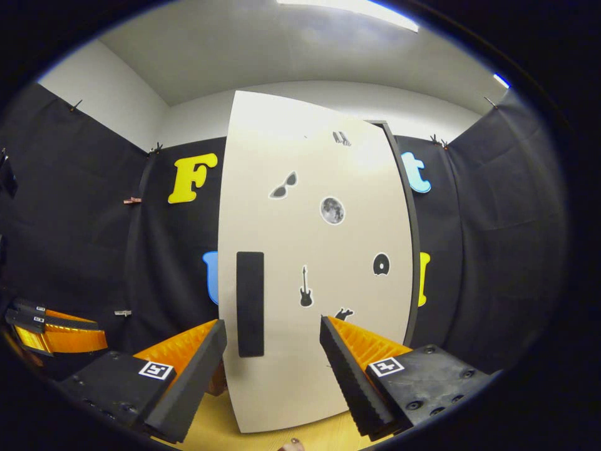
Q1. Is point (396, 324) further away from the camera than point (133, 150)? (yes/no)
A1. No

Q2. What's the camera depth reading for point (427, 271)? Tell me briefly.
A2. Approximately 79.0 centimetres.

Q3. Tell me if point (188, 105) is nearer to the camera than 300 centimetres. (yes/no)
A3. Yes

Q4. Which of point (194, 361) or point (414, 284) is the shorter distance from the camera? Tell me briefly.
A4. That's point (194, 361).

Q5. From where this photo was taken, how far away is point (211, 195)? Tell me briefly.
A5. Depth: 86.6 centimetres.

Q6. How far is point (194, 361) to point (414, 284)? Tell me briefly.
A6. Looks like 38.7 centimetres.

